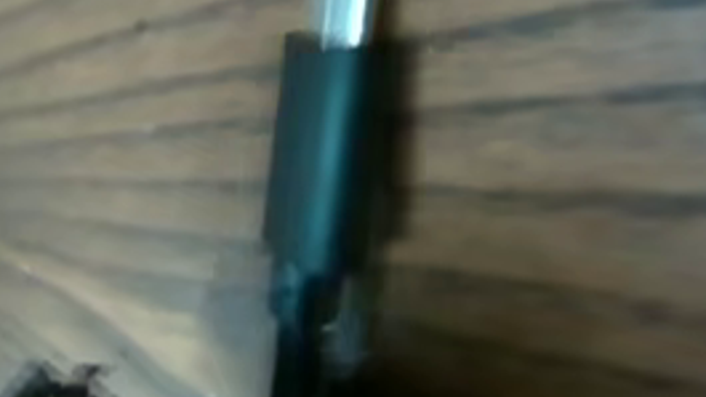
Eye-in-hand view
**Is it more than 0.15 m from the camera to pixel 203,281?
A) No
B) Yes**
A)

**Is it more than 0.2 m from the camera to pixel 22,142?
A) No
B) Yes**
A)

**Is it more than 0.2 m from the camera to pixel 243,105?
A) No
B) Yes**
A)

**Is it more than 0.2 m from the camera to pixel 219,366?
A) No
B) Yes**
A)

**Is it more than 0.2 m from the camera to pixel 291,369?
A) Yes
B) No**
B)

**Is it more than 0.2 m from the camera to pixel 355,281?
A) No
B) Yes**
A)

